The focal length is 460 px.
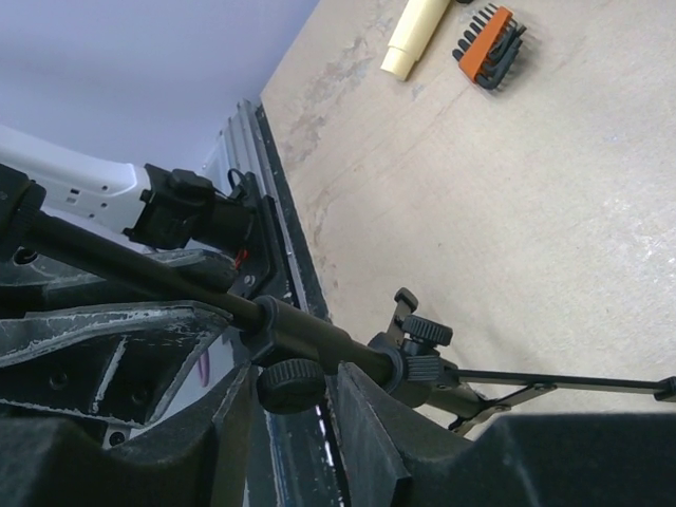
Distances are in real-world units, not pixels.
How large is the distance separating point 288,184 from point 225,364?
226mm

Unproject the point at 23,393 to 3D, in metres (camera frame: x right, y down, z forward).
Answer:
(-0.113, 0.050, 0.154)

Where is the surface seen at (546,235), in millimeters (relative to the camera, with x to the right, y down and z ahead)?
(121, -11, 277)

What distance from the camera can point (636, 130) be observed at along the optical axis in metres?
0.258

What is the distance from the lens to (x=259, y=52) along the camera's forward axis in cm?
70.1

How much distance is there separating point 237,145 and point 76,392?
0.597 m

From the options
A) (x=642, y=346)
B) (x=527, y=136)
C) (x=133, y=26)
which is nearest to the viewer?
(x=642, y=346)

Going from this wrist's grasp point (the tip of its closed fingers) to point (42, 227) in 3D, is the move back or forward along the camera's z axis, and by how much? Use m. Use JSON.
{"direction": "back", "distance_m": 0.040}

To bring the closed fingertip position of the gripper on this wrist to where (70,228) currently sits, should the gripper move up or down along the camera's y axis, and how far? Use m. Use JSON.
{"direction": "up", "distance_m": 0.044}

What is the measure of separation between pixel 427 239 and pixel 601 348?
0.144 metres

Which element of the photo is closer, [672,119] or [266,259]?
[672,119]

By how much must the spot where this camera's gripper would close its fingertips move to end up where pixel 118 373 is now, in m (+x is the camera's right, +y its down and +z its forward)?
(-0.066, 0.006, 0.016)

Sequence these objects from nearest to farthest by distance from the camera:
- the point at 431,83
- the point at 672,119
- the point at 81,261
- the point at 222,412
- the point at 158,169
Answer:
the point at 222,412 < the point at 81,261 < the point at 672,119 < the point at 431,83 < the point at 158,169

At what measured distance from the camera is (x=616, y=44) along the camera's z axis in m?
0.282

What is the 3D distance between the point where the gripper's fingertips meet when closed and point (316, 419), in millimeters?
250

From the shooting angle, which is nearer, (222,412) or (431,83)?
(222,412)

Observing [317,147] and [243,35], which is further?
[243,35]

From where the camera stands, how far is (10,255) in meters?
0.100

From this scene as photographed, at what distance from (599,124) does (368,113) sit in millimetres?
237

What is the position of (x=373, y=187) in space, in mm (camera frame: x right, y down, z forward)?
(31, -60, 423)

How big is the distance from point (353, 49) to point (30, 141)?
0.355m

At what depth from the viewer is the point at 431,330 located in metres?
0.191

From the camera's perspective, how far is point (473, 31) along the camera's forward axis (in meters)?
0.369

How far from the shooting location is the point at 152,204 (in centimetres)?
46.1

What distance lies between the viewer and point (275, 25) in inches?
26.77

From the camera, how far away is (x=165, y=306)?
0.420ft

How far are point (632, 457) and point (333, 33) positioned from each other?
0.632 meters
